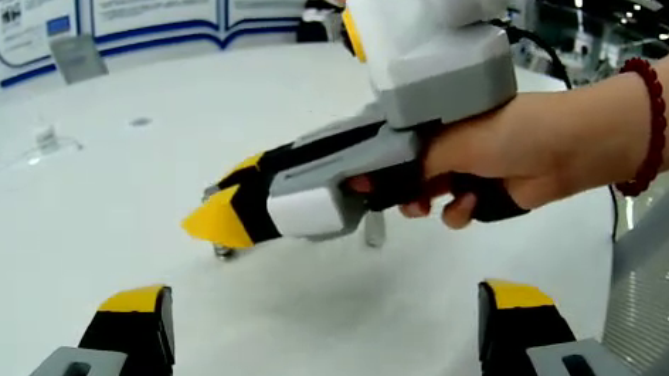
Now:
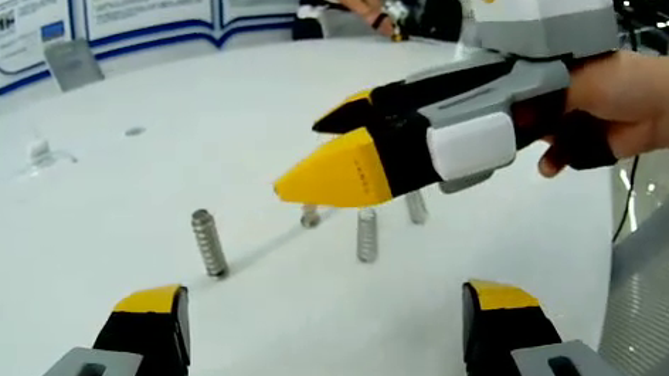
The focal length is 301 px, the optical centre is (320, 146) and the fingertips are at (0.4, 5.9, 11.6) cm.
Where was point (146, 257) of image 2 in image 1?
[144, 244]
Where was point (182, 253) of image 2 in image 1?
[180, 239]
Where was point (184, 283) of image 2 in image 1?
[171, 278]
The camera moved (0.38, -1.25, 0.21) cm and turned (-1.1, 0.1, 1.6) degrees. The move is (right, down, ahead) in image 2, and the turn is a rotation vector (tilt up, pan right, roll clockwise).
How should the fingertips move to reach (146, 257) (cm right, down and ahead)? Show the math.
Same point in image 1: (144, 244)
Lens distortion: too large to triangulate
Depth by eye ≈ 20.7 cm
Right of the camera ≈ -14.4 cm
Down from the camera ≈ 9.2 cm
From the fingertips = (right, down, depth) − fingertips = (-14.4, 9.2, 20.7) − (0.4, 5.9, 11.6) = (-14.8, 3.3, 9.1) cm
Would the fingertips close on that exact spot? no
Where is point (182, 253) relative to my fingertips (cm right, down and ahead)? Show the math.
Same point in image 1: (180, 239)
Lens distortion: too large to triangulate
Depth by eye ≈ 21.6 cm
Right of the camera ≈ -11.3 cm
Down from the camera ≈ 8.7 cm
From the fingertips = (right, down, depth) − fingertips = (-11.3, 8.7, 21.6) − (0.4, 5.9, 11.6) = (-11.7, 2.8, 10.0) cm
Would the fingertips close on that exact spot? no
